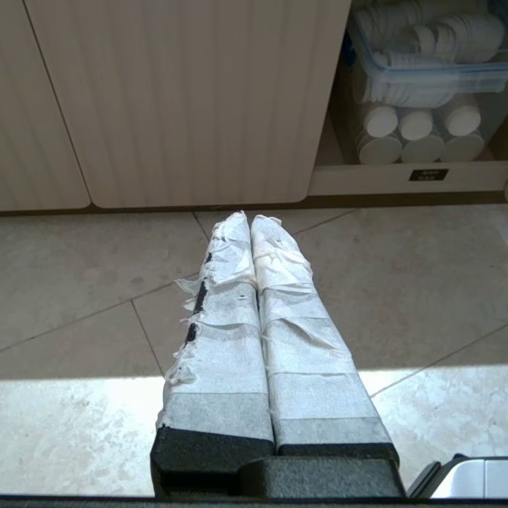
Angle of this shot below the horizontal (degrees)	54
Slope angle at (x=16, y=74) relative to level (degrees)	89
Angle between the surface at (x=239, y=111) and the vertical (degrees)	2
